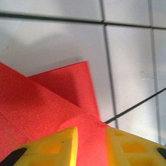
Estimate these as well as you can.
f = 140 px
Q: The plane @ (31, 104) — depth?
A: Roughly 94 millimetres
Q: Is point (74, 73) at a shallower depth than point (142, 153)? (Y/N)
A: N
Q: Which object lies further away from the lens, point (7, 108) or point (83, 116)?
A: Point (83, 116)
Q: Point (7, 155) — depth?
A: Roughly 87 millimetres
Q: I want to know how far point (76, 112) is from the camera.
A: Roughly 115 millimetres
